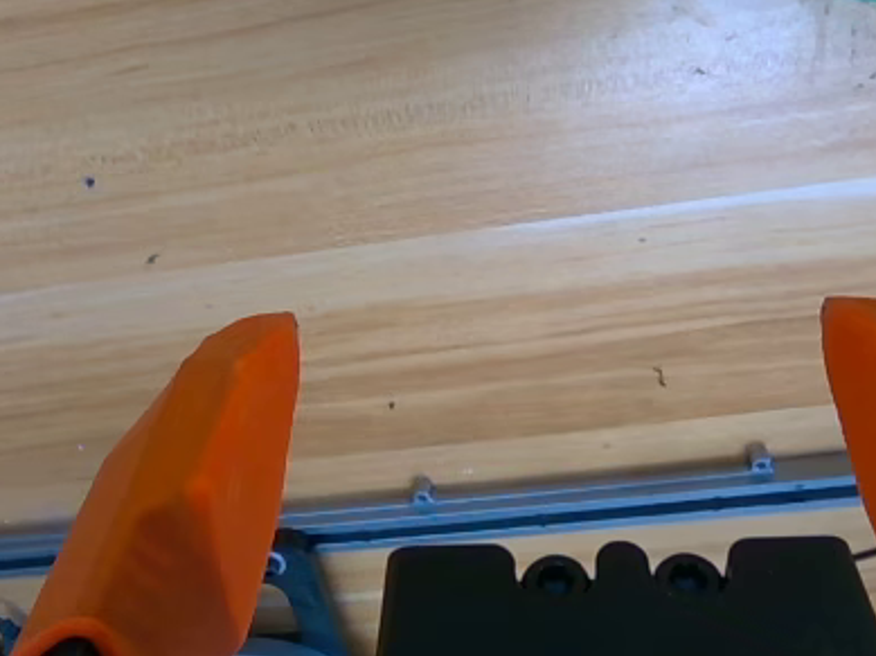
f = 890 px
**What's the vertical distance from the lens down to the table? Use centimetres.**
28.2 cm

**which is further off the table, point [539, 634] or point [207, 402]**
Point [539, 634]

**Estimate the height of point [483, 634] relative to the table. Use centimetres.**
23.2 cm

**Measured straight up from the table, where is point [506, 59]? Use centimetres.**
0.0 cm

